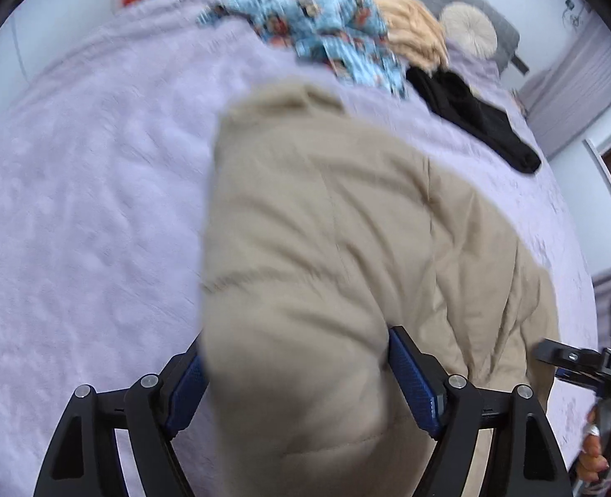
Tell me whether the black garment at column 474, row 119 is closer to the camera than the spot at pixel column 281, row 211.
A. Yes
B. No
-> B
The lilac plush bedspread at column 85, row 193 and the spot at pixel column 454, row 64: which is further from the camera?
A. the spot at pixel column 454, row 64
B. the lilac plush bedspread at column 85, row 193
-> A
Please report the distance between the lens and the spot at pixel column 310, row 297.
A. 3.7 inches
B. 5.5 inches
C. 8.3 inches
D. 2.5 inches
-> A
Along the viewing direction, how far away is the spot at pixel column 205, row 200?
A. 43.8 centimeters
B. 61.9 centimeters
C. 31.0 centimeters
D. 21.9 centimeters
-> D
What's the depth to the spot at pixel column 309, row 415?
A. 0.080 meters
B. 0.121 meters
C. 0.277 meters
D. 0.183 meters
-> A
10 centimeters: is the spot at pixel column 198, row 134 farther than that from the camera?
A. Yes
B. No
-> A
